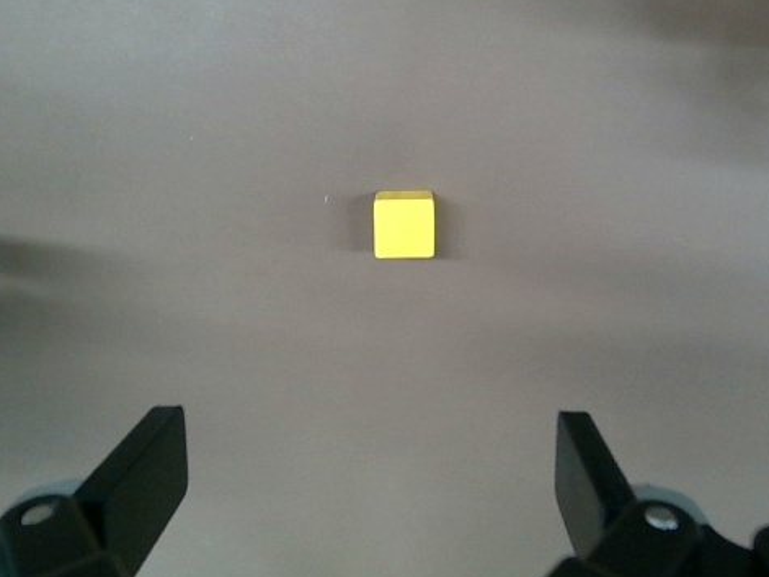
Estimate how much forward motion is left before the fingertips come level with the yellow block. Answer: Close to 360 mm.
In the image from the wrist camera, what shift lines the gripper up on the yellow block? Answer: The offset is 3 mm to the right and 4 mm up.
